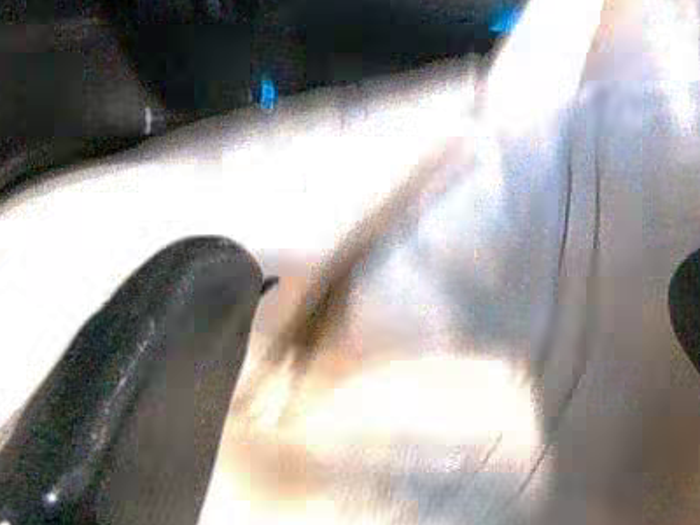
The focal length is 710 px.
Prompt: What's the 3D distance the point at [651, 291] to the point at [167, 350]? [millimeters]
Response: 69 millimeters

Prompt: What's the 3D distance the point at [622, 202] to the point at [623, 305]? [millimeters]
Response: 16 millimeters

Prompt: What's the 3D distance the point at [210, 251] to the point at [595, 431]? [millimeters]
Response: 61 millimeters

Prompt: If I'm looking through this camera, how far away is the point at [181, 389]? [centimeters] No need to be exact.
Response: 8 centimeters

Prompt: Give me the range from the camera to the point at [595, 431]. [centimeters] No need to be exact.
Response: 10 centimeters

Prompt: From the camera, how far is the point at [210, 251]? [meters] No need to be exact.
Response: 0.09 meters

